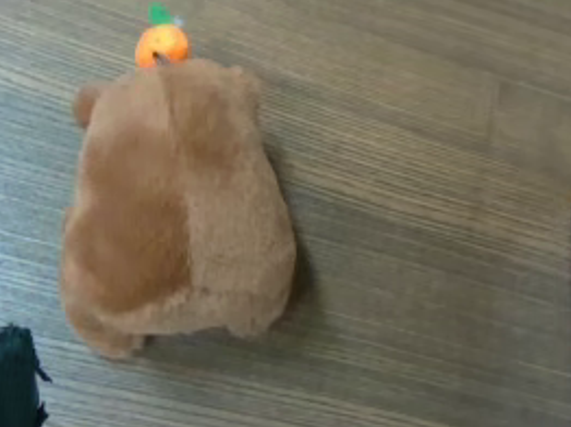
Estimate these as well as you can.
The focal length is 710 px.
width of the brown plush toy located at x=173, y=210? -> About 68 mm.
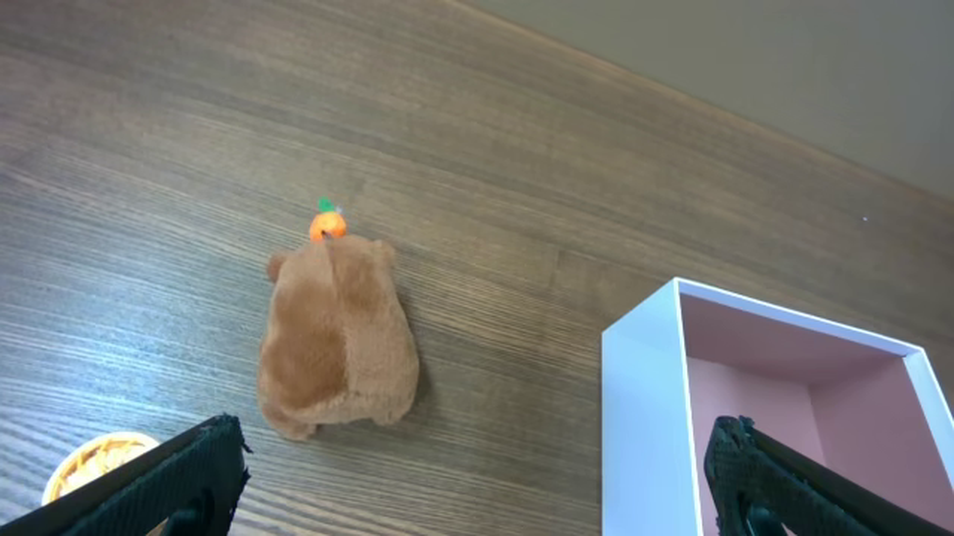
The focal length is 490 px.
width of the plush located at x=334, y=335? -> About 70 mm.
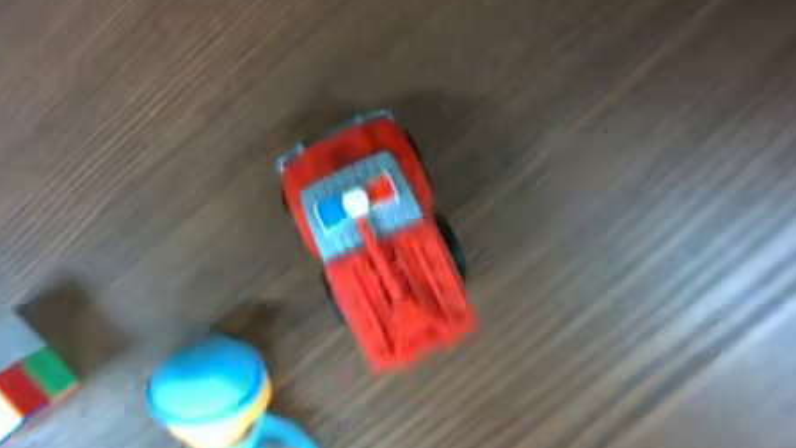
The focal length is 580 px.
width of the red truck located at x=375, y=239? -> About 49 mm.
